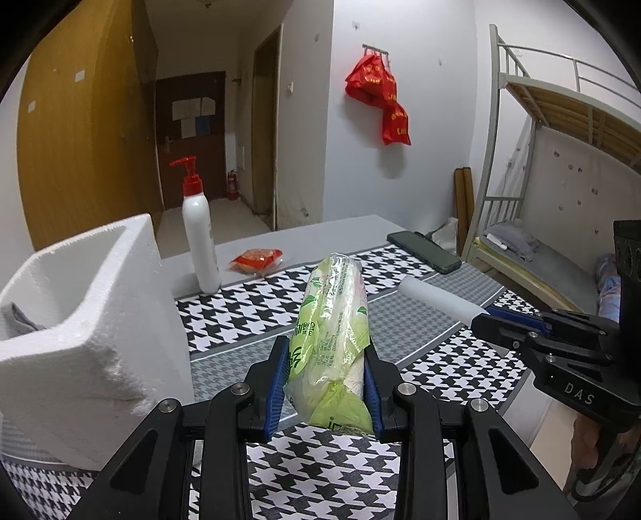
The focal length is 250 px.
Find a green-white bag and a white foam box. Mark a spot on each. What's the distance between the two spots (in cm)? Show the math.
Green-white bag: pixel (330, 338), depth ≈ 9.8 cm
White foam box: pixel (123, 309), depth ≈ 10.0 cm
Difference across the image ≈ 11.1 cm
Depth difference = 10.0 − 9.8 = 0.2 cm
Straight-line distance = √(difference across the image² + depth difference²) = √(11.1² + 0.2²) = 11.1 cm
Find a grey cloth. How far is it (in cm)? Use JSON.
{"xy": [515, 237], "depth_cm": 122.1}
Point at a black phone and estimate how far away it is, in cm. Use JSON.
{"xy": [419, 246], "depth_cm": 49.0}
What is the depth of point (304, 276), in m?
0.399
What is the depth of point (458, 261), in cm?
44.5
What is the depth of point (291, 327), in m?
0.303
